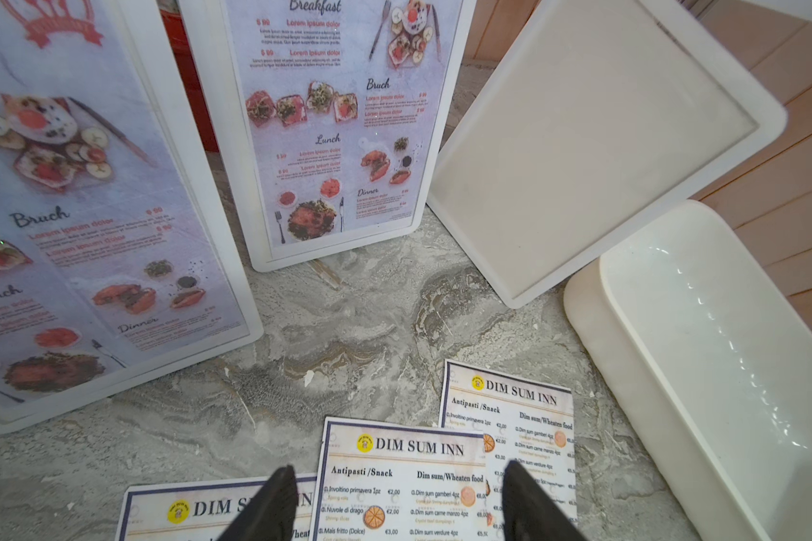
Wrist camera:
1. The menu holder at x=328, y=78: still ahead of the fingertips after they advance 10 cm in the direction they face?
yes
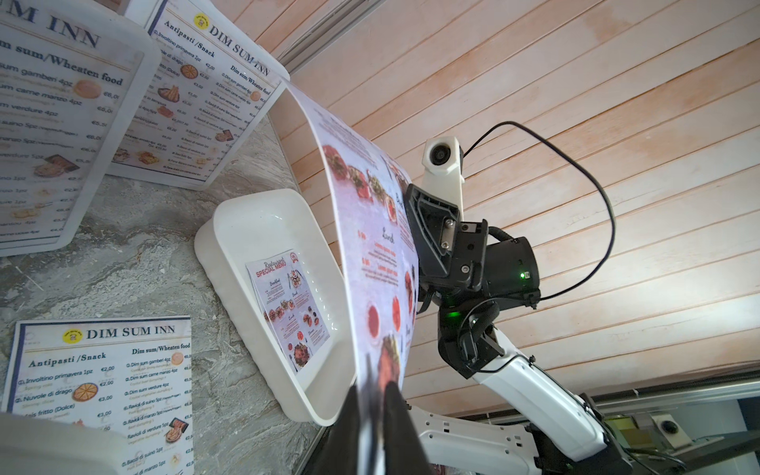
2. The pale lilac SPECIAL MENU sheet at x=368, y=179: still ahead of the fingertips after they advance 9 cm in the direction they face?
no
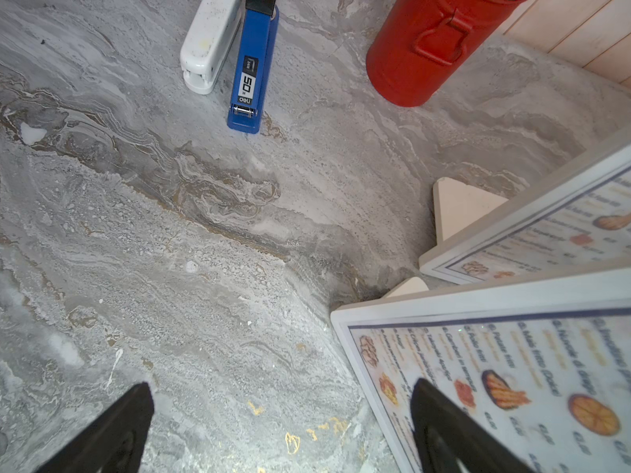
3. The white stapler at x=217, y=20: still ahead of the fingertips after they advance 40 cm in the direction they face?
no
